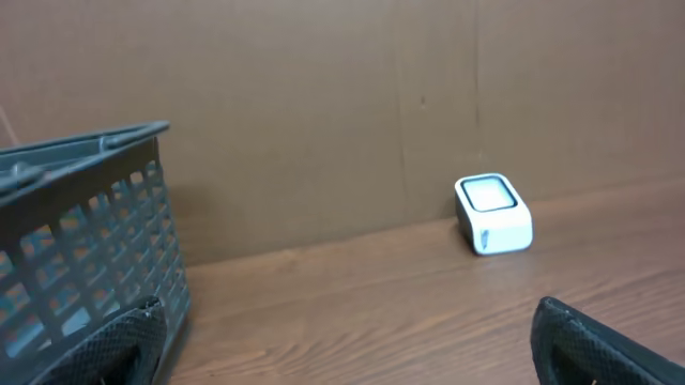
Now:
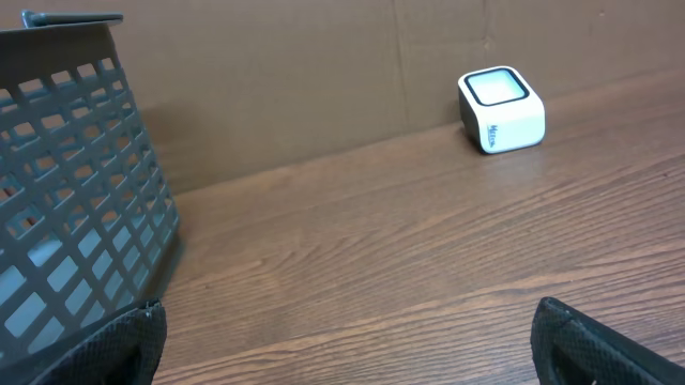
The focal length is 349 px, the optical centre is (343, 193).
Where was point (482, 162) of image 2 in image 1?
[475, 263]
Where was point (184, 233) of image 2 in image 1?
[192, 313]
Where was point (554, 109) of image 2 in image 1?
[542, 215]
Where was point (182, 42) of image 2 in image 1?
[211, 135]
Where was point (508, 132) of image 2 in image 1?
[499, 237]
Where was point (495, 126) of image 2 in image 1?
[487, 231]
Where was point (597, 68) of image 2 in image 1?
[579, 178]
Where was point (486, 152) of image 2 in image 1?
[479, 253]
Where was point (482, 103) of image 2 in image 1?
[475, 208]
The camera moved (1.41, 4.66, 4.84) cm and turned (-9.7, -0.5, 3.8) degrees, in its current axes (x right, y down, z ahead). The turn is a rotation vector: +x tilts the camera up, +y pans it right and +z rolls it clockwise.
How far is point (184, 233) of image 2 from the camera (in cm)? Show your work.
Same point in image 1: (192, 313)
Lens distortion: small
Corrected for the turn = (192, 313) rotated by (9.7, 0.5, -3.8) degrees = (208, 259)
Disparity in y = 259 - 233 = 26 px
Pixels from centre = 259 - 193 = 66 px
Depth = (focal length * move down - pixels from centre * move ahead) / disparity = (349 * 4.66 - 66 * 4.84) / 26 = (1626.34 - 319.44) / 26 = 1306.9 / 26 = 50.3 cm
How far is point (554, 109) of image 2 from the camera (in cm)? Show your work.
Same point in image 1: (542, 215)
Lens distortion: small
Corrected for the turn = (542, 215) rotated by (9.7, 0.5, -3.8) degrees = (547, 142)
Disparity in y = 142 - 109 = 33 px
Pixels from centre = 142 - 193 = -51 px
Depth = (focal length * move down - pixels from centre * move ahead) / disparity = (349 * 4.66 - (-51) * 4.84) / 33 = (1626.34 - (-246.84)) / 33 = 1873.18 / 33 = 56.8 cm
